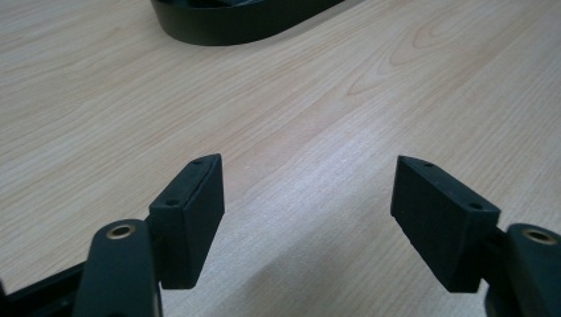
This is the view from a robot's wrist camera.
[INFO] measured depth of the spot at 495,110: 0.17 meters
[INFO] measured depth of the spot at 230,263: 0.13 meters
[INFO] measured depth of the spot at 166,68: 0.22 meters
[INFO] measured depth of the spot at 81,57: 0.24 meters
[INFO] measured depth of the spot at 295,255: 0.13 meters
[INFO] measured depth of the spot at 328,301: 0.11 meters
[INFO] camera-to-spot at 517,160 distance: 0.15 meters
